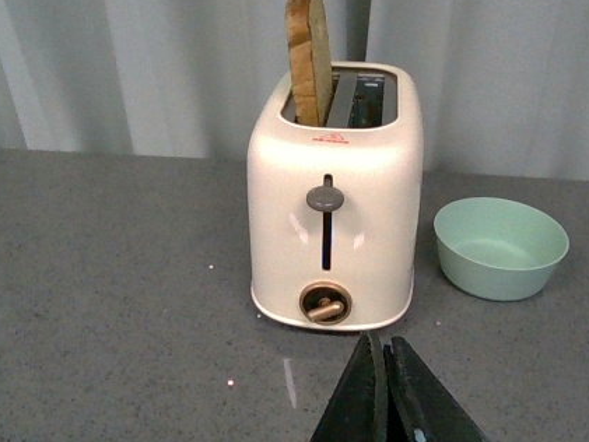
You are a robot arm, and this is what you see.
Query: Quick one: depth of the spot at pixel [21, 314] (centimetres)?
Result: 48.3
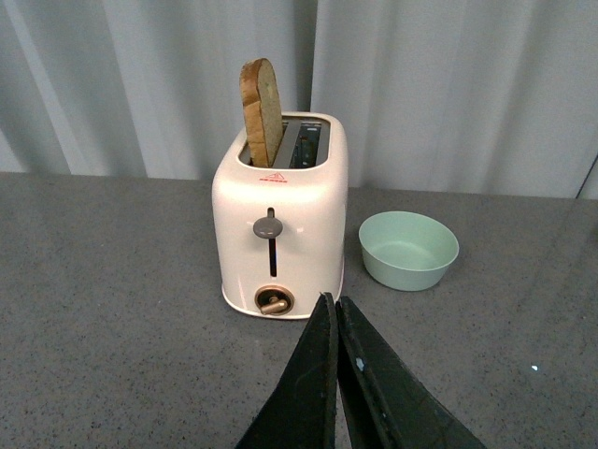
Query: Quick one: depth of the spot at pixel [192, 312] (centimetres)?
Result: 41.4
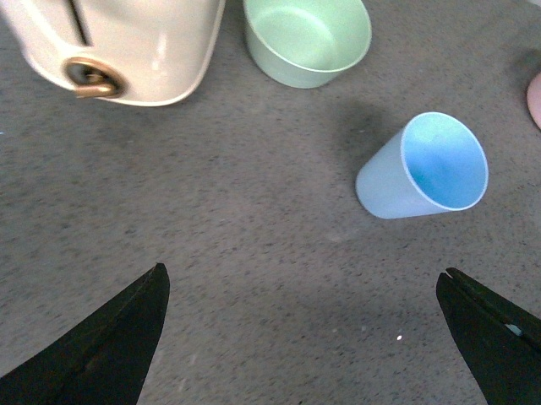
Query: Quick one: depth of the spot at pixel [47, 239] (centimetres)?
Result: 23.3
